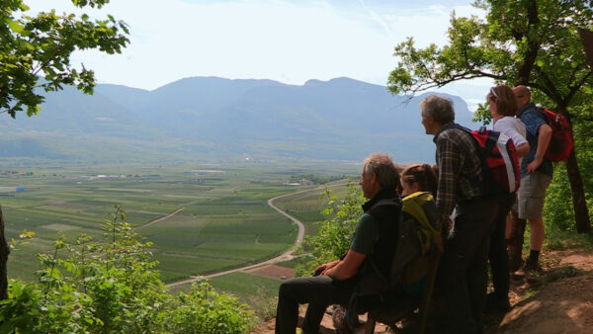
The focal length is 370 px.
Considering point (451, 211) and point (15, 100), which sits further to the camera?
point (15, 100)

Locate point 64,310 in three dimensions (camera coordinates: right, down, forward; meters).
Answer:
(-2.55, 1.58, 4.09)

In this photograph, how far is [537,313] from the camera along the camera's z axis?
11.3 ft

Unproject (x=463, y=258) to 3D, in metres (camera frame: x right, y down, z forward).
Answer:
(1.45, 0.80, 3.24)

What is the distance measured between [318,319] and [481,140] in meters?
2.28

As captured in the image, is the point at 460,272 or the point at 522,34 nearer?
the point at 460,272

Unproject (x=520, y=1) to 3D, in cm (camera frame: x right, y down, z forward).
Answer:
(401, -297, 667)

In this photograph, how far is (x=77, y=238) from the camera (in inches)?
257

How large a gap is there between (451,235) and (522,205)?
170 cm

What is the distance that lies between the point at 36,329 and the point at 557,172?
16865 mm

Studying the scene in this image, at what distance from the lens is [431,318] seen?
3.91m

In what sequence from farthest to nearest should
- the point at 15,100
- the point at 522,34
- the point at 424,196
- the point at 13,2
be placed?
the point at 522,34
the point at 15,100
the point at 13,2
the point at 424,196

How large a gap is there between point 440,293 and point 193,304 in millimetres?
3616

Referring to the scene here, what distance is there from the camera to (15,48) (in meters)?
4.26

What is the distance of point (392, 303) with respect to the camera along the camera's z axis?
3195mm

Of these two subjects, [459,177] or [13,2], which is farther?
[13,2]

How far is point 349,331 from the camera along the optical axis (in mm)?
4109

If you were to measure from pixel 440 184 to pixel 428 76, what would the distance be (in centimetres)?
978

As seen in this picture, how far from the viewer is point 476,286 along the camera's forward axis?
3412 mm

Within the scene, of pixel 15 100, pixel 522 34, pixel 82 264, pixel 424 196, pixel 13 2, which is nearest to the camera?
pixel 424 196

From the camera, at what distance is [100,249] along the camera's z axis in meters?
7.03

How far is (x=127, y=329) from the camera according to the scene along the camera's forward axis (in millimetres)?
4750

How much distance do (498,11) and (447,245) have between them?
6.14m
